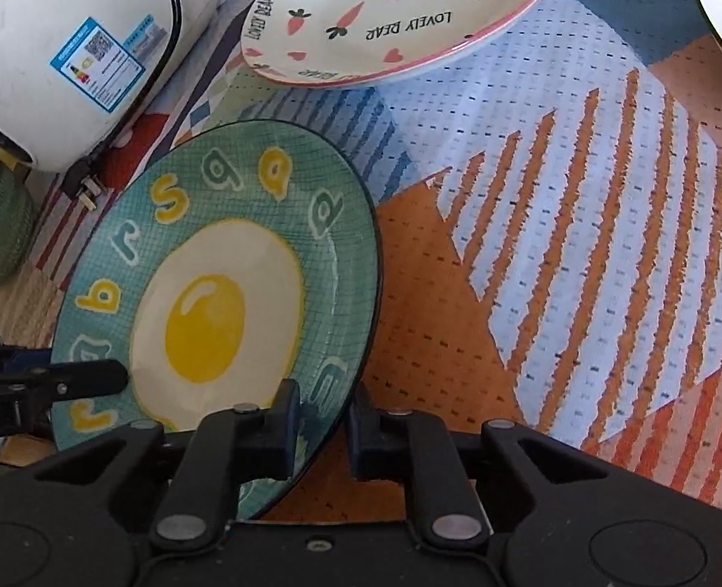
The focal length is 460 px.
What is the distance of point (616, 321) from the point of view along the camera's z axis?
0.466 ft

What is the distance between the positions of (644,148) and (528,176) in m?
0.053

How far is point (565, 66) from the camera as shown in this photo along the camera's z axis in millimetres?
185

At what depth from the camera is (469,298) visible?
0.169 meters

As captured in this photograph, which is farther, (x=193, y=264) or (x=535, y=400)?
(x=193, y=264)

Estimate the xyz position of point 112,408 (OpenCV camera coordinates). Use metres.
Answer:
(-0.117, 0.055, 0.193)

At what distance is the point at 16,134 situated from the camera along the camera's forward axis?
0.270m

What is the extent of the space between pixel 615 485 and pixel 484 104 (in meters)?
0.178

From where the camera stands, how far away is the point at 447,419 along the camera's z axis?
0.156 metres

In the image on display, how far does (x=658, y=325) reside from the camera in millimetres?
135

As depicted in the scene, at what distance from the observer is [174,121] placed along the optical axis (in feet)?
1.019

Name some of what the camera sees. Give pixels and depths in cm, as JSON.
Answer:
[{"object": "white rice cooker", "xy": [62, 12], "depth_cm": 22.8}]

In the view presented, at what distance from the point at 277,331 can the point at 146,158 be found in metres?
0.217

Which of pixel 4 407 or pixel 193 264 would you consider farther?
pixel 193 264

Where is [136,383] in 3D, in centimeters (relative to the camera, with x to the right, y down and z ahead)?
(-10.7, 4.4, 20.1)

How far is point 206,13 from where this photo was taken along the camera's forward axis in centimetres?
33.2

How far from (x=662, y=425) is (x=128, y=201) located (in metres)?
0.279

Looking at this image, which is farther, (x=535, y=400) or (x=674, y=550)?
(x=535, y=400)
